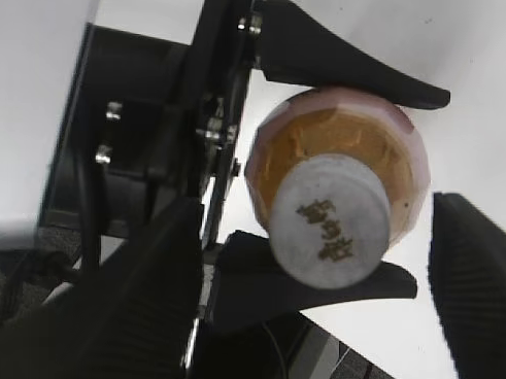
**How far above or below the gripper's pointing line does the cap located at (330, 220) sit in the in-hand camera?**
Up: 0.008 m

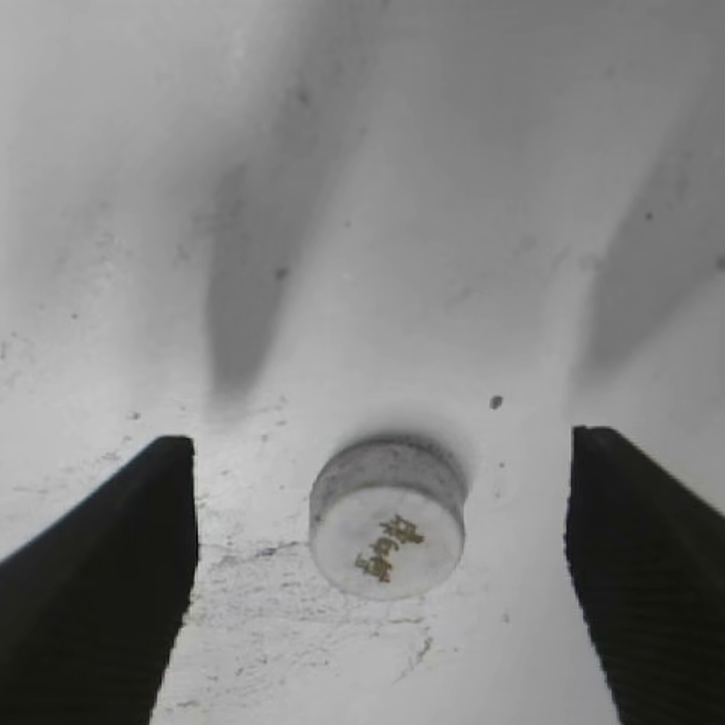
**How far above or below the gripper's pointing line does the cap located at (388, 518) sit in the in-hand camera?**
Down: 0.011 m

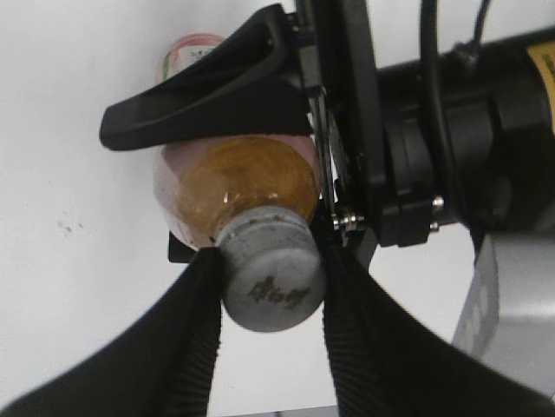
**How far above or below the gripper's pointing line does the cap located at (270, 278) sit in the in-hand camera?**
Up: 0.011 m

